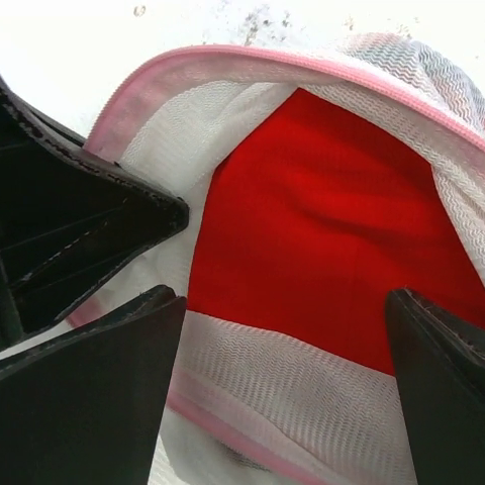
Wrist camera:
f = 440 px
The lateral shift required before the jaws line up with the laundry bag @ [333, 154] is 1.8 centimeters right.
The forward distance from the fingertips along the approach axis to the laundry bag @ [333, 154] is 3.8 centimeters.
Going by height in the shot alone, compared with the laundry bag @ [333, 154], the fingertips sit lower.
